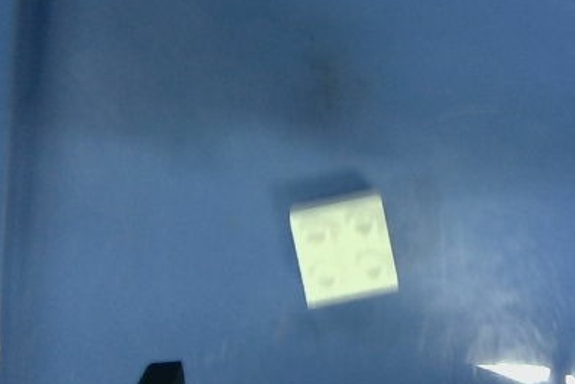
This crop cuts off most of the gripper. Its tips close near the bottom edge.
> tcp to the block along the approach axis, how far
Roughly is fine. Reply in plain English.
0.07 m ahead.
